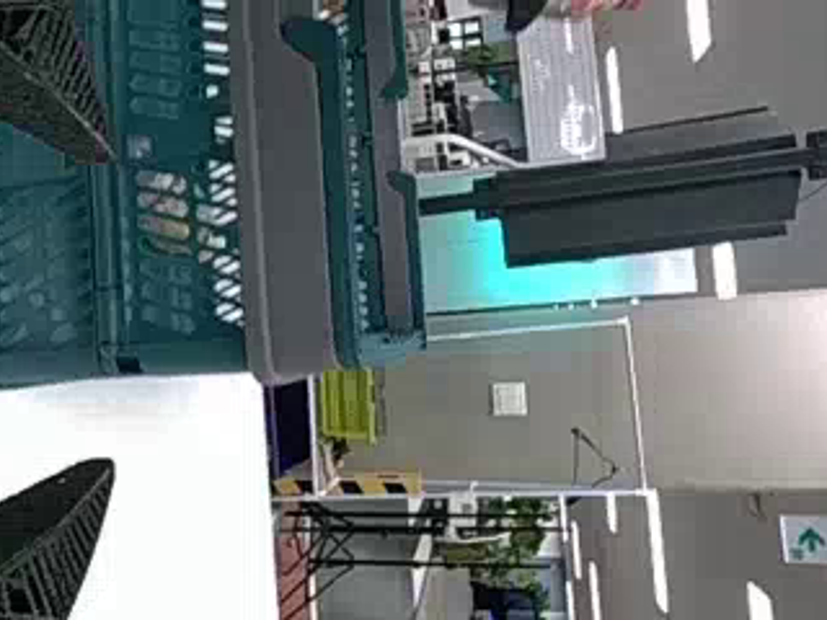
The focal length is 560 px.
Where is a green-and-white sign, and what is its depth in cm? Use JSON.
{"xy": [810, 530], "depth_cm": 269.5}
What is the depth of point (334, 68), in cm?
28.2
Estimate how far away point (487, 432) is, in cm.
220.0
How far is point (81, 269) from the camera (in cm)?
32.4
